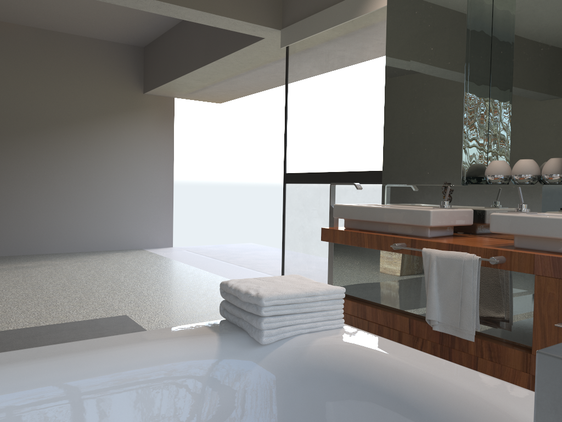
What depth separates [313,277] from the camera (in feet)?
31.1

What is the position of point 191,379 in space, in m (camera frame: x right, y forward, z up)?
(-0.25, 1.34, -0.48)

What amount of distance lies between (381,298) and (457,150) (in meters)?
0.93

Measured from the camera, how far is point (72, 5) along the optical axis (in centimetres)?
559

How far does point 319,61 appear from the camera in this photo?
31.7 feet

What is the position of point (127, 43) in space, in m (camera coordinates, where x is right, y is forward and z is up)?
(-2.22, 7.06, 2.35)

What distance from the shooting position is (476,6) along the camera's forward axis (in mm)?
2720

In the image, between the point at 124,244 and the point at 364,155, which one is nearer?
the point at 364,155

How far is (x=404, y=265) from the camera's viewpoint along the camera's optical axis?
2.54 metres

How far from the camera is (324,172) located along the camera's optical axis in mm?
3859

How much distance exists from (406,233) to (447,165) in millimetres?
509

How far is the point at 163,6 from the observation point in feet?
12.2

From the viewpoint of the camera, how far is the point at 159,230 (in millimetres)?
7472

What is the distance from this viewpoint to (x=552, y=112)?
2.53 meters

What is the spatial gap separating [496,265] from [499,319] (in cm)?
25

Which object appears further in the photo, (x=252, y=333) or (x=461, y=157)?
(x=461, y=157)

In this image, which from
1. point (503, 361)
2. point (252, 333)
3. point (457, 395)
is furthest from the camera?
point (503, 361)

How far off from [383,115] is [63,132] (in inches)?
168

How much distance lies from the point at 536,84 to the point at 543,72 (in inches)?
2.7

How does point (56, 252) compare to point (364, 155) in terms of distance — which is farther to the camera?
point (56, 252)

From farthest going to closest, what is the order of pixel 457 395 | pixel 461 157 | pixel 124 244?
pixel 124 244
pixel 461 157
pixel 457 395

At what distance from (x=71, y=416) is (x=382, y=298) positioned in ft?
6.02

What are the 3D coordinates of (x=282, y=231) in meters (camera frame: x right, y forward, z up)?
(0.02, 4.33, -0.23)
